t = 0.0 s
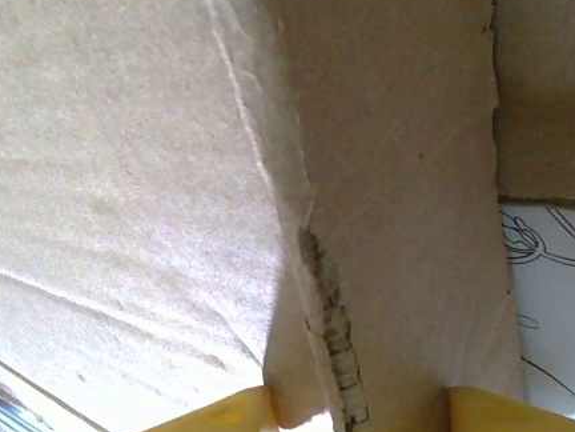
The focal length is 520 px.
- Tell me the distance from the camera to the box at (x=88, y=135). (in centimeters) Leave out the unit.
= 11.1
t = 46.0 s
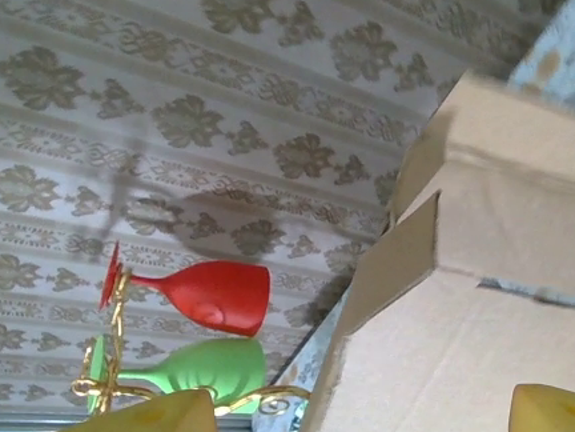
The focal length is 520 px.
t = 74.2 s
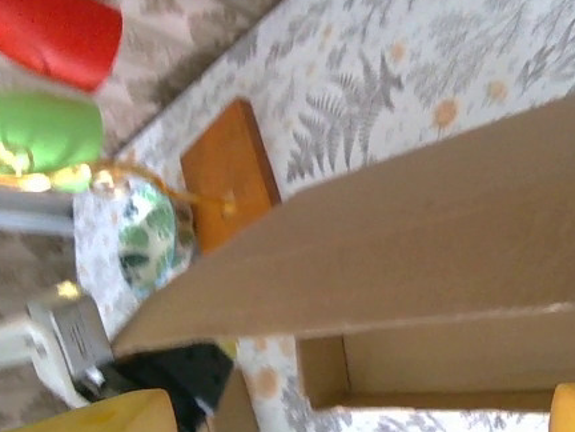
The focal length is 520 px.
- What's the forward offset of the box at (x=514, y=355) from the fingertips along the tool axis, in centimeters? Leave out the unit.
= 20.6
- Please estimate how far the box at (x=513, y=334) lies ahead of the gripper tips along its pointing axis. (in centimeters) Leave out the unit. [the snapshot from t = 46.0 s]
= 13.0
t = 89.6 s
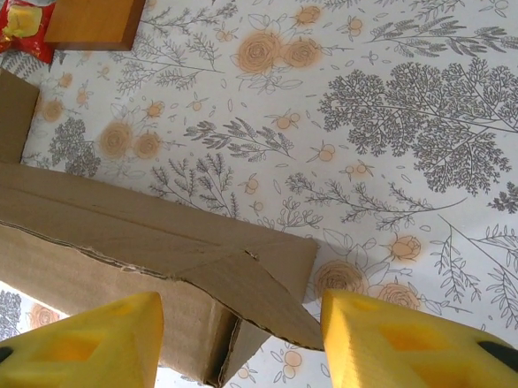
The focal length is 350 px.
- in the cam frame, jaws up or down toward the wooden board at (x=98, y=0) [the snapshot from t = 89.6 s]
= up
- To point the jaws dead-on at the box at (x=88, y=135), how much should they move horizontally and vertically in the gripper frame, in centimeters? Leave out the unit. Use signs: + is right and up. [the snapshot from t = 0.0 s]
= (-5.8, +4.0)
